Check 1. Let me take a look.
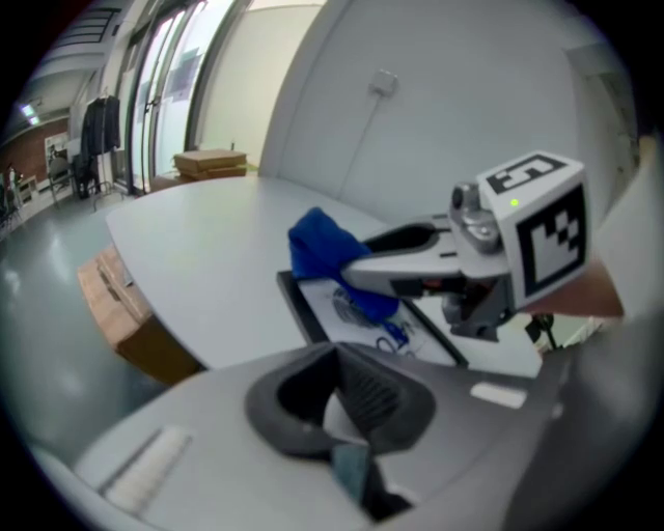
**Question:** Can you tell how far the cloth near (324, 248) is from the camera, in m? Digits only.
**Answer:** 0.13

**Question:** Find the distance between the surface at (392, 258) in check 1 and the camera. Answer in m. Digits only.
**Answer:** 0.11

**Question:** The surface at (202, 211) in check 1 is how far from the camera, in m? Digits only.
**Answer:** 0.22

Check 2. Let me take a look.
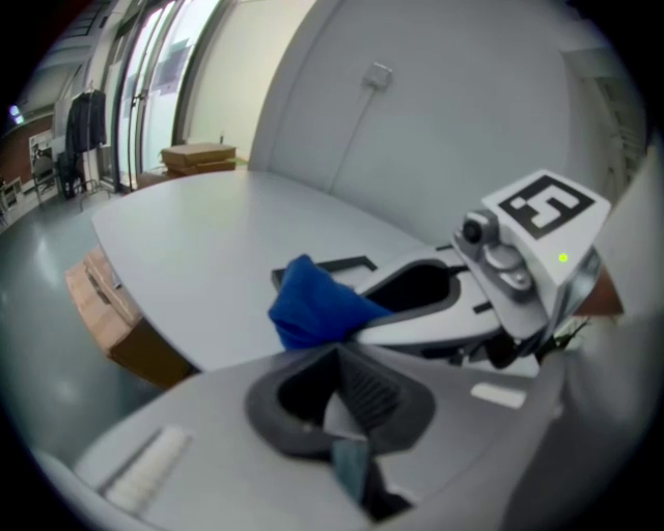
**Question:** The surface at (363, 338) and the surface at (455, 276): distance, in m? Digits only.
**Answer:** 0.08

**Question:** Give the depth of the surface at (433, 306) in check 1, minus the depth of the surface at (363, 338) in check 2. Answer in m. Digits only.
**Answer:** 0.13

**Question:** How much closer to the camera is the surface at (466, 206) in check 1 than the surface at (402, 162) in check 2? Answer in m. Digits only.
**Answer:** 0.40

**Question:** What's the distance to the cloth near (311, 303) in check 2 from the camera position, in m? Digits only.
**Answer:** 0.09

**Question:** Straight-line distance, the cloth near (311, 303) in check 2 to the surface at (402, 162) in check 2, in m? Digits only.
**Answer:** 0.63

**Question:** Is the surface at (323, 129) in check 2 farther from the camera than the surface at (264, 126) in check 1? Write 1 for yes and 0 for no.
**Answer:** 0

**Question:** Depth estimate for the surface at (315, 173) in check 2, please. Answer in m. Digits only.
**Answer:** 0.57

